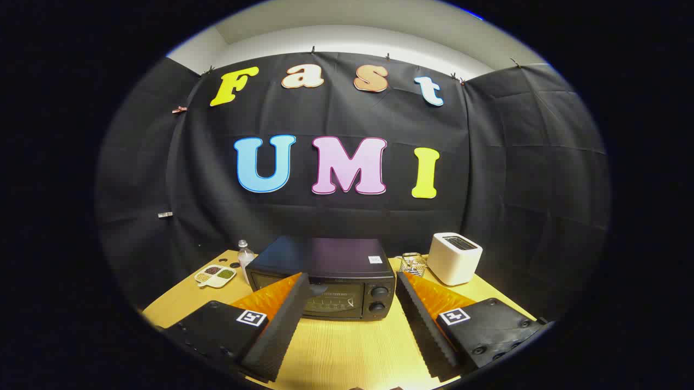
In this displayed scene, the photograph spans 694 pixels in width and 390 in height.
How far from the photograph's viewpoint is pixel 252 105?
2.482 feet

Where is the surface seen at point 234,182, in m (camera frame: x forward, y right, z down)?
(0.776, -0.568, -0.077)

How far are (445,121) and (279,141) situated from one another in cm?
96.4

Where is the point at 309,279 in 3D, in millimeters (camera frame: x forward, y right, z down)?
(308, -74, 189)

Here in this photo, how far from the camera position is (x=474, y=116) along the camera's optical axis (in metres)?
0.87

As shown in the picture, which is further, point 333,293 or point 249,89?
point 249,89

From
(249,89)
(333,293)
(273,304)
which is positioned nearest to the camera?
(273,304)

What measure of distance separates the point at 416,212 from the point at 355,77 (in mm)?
953

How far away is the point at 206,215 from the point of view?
0.73 m

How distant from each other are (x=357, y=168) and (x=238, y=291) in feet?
2.58

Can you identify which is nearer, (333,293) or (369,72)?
(333,293)

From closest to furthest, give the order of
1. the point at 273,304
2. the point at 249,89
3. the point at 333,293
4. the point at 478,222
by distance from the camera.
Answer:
the point at 273,304 < the point at 333,293 < the point at 249,89 < the point at 478,222

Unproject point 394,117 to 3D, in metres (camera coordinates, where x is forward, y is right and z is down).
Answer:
(0.864, 0.253, -0.487)

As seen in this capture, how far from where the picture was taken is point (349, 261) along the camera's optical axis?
0.38m

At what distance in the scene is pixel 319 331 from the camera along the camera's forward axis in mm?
299

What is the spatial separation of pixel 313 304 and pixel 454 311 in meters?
0.36

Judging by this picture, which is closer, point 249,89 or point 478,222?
point 249,89

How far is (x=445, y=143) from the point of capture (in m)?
0.90

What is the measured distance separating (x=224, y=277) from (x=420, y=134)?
1188 millimetres

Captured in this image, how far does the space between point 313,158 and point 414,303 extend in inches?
32.51

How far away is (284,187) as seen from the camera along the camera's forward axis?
82.5cm

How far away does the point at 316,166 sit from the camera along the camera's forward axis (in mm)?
840

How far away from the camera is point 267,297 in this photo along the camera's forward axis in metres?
0.09
